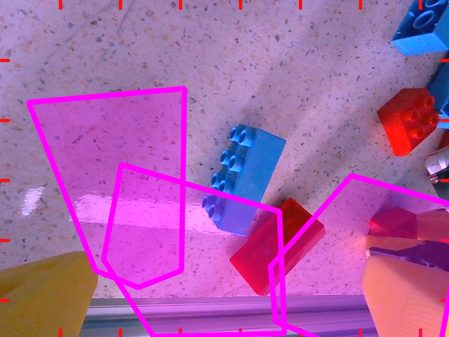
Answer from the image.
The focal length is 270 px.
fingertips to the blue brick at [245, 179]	7.1 centimeters
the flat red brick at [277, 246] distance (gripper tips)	10.2 centimeters
